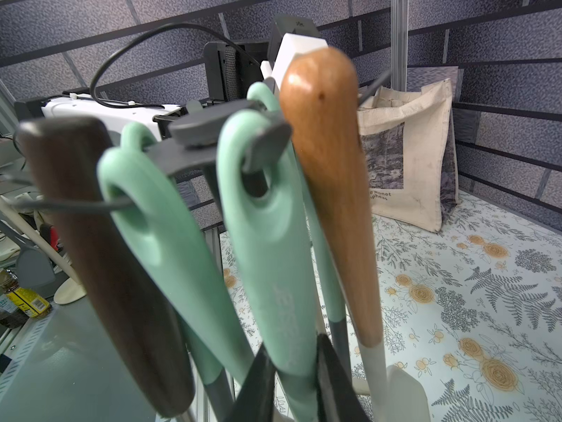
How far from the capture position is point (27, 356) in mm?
581

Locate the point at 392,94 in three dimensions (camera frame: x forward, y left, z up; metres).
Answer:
(0.629, -0.305, 0.295)

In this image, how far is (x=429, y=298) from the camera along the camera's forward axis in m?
0.435

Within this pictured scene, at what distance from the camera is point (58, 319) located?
2.149 ft

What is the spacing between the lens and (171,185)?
0.215 ft

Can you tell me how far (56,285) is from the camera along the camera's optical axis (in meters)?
0.753

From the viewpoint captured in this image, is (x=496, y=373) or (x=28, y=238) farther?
(x=28, y=238)

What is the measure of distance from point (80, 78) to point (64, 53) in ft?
0.153

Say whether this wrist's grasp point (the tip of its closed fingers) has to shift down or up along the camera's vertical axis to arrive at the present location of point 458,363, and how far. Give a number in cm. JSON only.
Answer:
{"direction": "down", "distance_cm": 16.5}

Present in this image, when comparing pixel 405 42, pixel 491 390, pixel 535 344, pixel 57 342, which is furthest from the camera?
pixel 405 42

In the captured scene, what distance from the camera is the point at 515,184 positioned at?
1.817ft

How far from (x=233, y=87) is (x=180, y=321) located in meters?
0.222

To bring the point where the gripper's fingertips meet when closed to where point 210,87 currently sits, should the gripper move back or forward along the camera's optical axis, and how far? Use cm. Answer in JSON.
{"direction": "forward", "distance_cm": 16.2}

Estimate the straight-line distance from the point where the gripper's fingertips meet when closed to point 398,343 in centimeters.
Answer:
38.7

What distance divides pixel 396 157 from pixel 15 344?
104.6cm

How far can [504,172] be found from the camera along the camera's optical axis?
22.42 inches

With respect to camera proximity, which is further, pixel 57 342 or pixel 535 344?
pixel 57 342

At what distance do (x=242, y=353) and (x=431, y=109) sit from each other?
578 millimetres

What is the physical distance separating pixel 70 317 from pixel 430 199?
0.964 metres

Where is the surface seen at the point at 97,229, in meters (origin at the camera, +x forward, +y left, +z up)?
(0.066, 0.049, -0.005)

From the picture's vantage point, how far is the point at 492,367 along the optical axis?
32.9 centimetres

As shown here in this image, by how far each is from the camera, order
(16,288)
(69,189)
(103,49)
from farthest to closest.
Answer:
1. (16,288)
2. (103,49)
3. (69,189)

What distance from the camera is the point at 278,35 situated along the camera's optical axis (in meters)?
0.182

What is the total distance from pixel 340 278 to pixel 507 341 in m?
0.443

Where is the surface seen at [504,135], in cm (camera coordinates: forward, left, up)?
(54.5, -54.2, 16.9)

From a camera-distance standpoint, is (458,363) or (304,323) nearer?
(304,323)

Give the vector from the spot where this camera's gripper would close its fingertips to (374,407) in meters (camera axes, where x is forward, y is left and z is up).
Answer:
(0.060, -0.058, -0.072)
